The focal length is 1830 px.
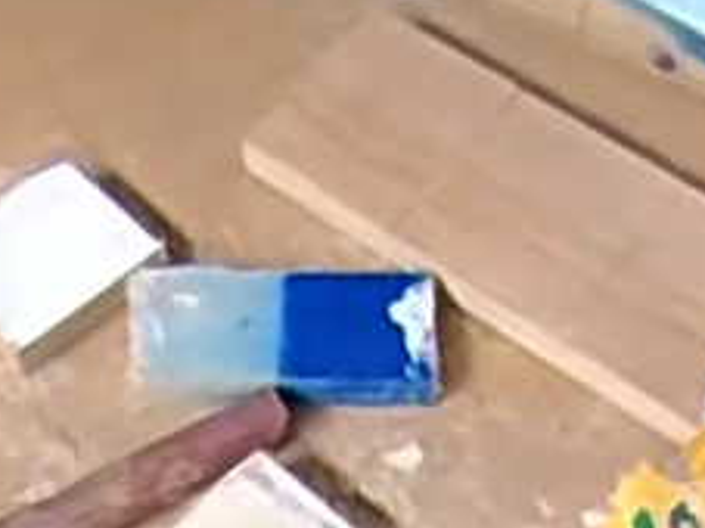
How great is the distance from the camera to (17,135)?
59.6 cm

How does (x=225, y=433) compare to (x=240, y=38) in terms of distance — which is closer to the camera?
(x=225, y=433)

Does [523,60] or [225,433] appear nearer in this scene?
[225,433]

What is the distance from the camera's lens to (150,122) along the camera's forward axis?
597mm

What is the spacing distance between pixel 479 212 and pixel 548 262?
2.7cm

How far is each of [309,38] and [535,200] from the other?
103mm

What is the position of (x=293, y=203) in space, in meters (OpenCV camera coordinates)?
(-0.018, -0.019, 0.573)

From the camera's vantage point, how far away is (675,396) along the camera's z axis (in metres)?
0.512

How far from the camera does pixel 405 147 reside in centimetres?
56.3

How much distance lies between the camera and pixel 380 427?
20.89 inches

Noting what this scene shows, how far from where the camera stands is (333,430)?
1.747 feet

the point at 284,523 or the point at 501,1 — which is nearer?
the point at 284,523

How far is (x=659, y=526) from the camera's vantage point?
48.7cm

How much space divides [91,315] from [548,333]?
13.6 centimetres

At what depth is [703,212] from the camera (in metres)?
0.550

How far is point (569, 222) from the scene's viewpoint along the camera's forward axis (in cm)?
55.0

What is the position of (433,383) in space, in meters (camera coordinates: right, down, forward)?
(0.023, 0.034, 0.524)

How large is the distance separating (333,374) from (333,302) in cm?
2.4

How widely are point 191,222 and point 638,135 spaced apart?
0.485ft

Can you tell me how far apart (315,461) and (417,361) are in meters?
0.041

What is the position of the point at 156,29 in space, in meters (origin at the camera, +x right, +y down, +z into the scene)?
(-0.065, -0.078, 0.611)
